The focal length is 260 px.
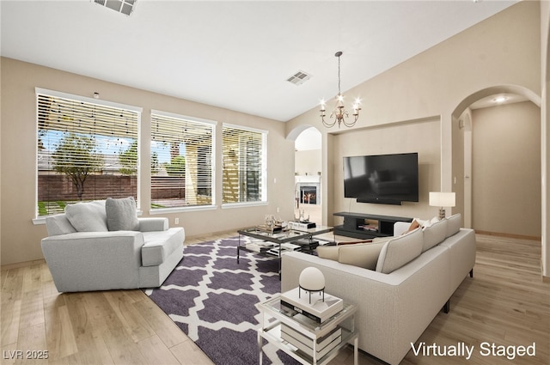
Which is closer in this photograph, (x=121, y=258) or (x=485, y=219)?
(x=121, y=258)

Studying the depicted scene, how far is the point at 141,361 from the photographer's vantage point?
1596mm

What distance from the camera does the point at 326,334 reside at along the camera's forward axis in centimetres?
137

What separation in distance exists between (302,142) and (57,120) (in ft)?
30.4

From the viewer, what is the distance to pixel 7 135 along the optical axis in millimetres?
3283

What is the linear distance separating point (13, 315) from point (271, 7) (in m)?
3.86

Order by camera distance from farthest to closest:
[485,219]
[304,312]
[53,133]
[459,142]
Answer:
[485,219]
[459,142]
[53,133]
[304,312]

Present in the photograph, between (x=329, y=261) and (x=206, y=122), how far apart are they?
426 cm

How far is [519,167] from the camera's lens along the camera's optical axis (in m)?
5.19

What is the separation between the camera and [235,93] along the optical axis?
4.94 metres

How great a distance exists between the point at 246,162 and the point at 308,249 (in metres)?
3.19

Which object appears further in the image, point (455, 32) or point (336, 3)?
point (455, 32)

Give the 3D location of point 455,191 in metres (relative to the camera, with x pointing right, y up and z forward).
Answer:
(3.02, -0.14, 4.36)

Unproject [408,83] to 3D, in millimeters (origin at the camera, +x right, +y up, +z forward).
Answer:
(2371, 1753, 4617)

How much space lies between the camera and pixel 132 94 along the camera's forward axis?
171 inches

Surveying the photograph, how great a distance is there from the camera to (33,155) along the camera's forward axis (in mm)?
3479

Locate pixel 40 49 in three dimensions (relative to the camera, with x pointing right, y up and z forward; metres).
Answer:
(-2.88, 1.64, 3.20)

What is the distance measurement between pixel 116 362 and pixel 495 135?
7.14 metres

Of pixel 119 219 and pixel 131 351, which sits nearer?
pixel 131 351

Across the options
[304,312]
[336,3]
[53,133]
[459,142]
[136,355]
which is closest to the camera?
[304,312]

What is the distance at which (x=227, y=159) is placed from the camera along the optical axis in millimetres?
5676

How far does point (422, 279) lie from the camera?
1.65 metres

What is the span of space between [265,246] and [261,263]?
255mm
